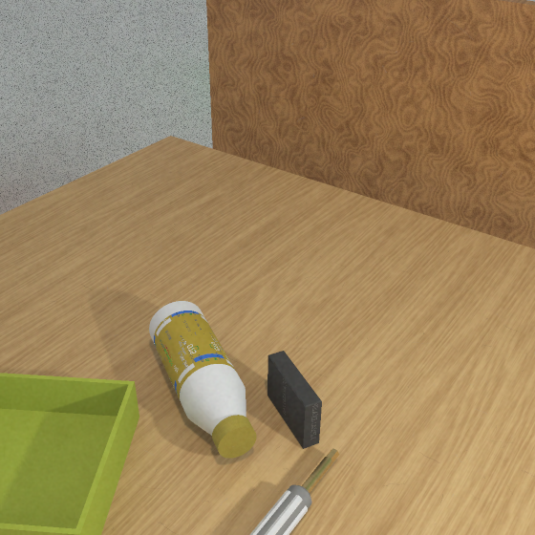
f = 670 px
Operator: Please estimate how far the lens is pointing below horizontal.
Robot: approximately 34°
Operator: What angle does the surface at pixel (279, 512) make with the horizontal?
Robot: approximately 7°
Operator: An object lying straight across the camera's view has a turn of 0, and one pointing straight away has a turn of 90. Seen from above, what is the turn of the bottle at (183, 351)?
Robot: approximately 66°
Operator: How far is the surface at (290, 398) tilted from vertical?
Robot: approximately 0°
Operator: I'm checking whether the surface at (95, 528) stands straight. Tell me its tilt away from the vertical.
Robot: approximately 0°
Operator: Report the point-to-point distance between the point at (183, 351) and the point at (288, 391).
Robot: approximately 9 cm
